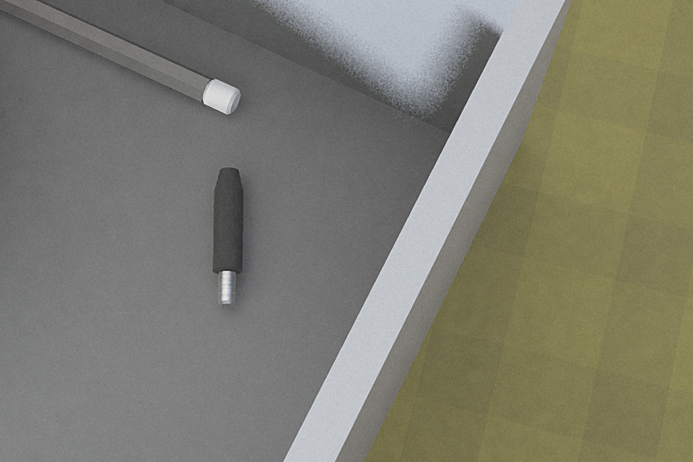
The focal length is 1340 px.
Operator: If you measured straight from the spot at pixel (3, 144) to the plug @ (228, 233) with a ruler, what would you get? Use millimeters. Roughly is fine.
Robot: 82 millimetres
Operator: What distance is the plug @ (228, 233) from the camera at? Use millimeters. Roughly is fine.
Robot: 413 millimetres
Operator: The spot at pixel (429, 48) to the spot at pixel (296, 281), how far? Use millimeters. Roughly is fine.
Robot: 86 millimetres
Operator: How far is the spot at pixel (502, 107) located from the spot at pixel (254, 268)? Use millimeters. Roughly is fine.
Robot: 134 millimetres
